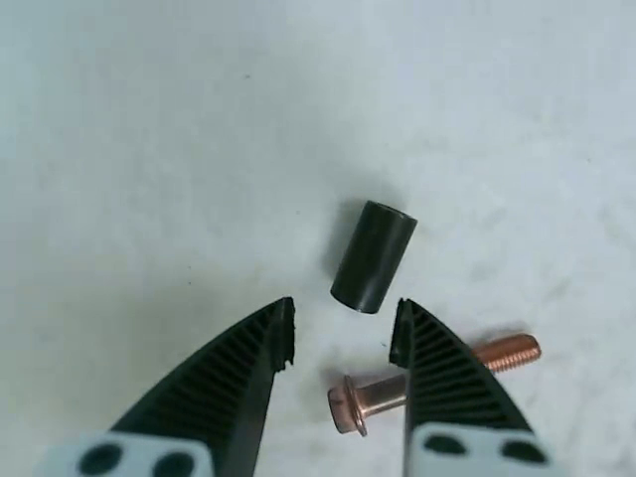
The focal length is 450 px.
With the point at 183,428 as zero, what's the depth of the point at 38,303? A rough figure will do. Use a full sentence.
Compared with the point at 183,428, the point at 38,303 is farther from the lens by 88 mm.
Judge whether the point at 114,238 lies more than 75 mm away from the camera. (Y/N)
Y
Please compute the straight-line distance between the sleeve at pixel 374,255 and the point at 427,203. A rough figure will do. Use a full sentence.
The sleeve at pixel 374,255 and the point at 427,203 are 30 mm apart.
